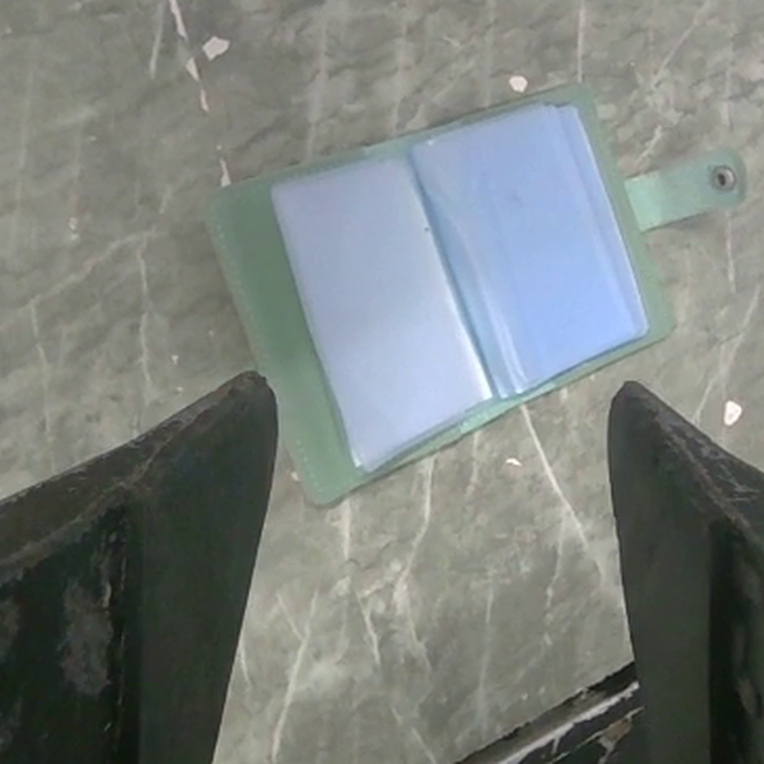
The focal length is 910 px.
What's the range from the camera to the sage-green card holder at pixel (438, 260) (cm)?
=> Approx. 29.8 cm
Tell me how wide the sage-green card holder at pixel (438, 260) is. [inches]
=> Approx. 3.9 in
